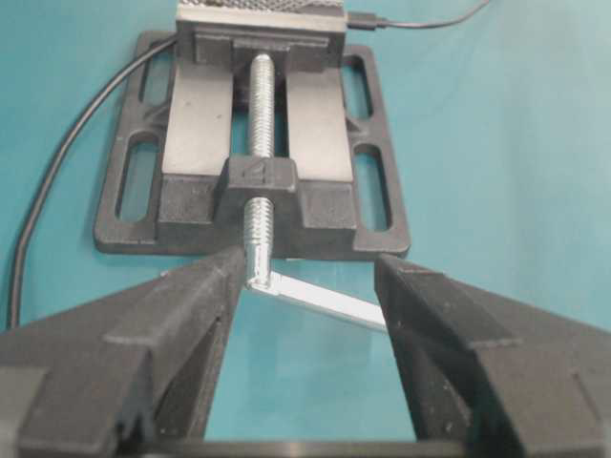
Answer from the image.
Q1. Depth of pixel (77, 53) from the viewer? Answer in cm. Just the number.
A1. 41.8

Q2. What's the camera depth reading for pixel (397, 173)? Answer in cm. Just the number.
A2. 36.6

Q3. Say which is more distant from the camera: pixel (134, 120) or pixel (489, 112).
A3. pixel (489, 112)

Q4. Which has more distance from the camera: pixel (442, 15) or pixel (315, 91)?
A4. pixel (442, 15)

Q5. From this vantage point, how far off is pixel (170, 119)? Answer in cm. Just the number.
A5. 34.2

